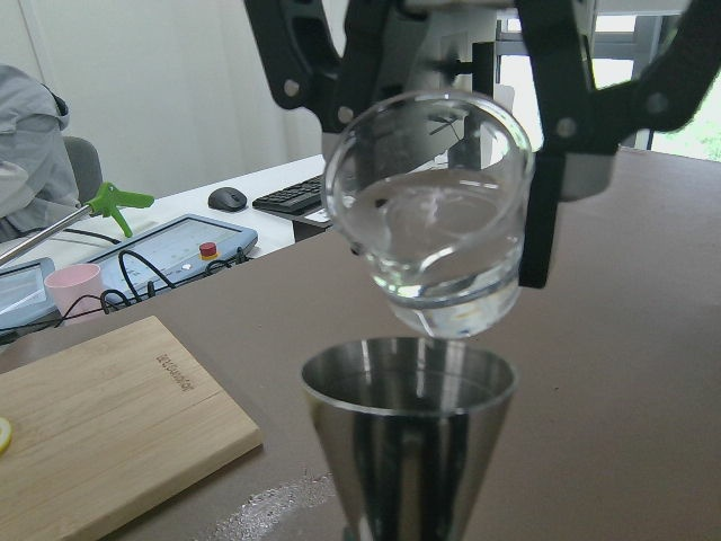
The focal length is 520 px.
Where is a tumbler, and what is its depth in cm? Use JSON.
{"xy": [434, 214], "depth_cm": 14.4}
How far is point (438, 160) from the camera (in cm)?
14.5
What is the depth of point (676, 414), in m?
0.427
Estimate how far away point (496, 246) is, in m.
0.144
